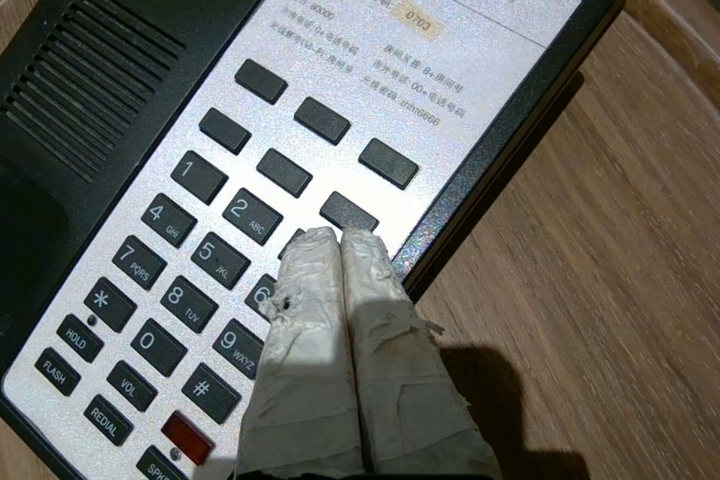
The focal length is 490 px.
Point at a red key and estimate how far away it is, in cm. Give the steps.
Position in the image: (178, 429)
Endpoints: (168, 420), (207, 456)
Size in pixels = sqrt((207 - 168)^2 + (456 - 420)^2) = 53 px
Real size: about 1.5 cm
Depth = focal length * real size / size in pixels = 490 * 1.5 / 53 = 13.9 cm
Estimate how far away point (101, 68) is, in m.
0.153
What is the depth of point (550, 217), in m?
0.165
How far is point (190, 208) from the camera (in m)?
0.142
